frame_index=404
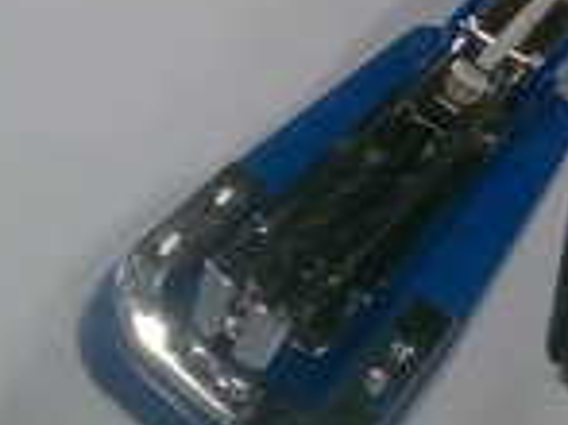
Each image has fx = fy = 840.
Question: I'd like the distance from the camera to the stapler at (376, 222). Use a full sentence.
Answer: The stapler at (376, 222) appears at a camera distance of 15.9 cm.

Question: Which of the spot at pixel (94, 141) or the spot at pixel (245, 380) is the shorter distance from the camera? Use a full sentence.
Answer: Of the two, the spot at pixel (94, 141) and the spot at pixel (245, 380), the one nearest the camera is the spot at pixel (245, 380).

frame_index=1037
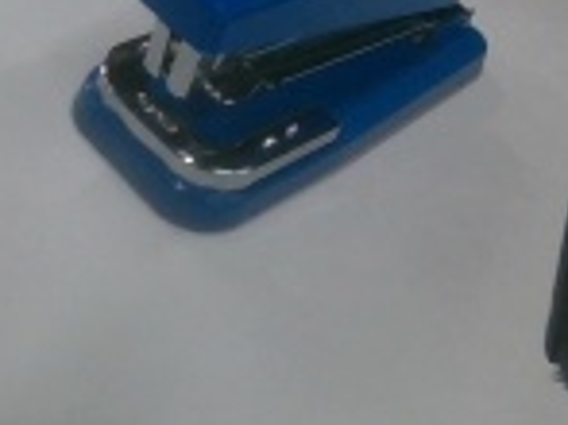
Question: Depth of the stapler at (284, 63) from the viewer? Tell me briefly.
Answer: The stapler at (284, 63) sits 22.1 cm from the camera.

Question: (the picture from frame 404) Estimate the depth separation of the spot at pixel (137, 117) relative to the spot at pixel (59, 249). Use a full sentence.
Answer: Taking the spot at pixel (59, 249) as the reference, the spot at pixel (137, 117) is farther away by 2.8 cm.

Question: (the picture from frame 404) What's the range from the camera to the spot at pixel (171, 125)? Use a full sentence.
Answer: The spot at pixel (171, 125) is at a depth of 19.9 cm.

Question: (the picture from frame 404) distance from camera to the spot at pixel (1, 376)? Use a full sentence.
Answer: The camera sees the spot at pixel (1, 376) at a depth of 15.0 cm.

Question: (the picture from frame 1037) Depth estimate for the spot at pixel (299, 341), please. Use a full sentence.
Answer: The camera is separated from the spot at pixel (299, 341) by 19.5 cm.

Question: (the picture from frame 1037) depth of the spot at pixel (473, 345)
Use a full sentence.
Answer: The spot at pixel (473, 345) lies at roughly 21.1 cm from the camera.

